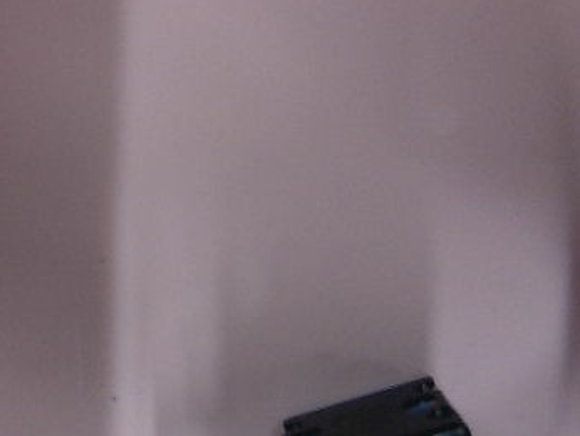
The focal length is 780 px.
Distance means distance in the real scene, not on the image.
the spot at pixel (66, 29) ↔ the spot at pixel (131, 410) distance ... 8 cm
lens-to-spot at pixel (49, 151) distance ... 15 cm
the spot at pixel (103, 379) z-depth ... 16 cm
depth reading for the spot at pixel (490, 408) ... 16 cm
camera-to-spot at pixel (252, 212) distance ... 16 cm
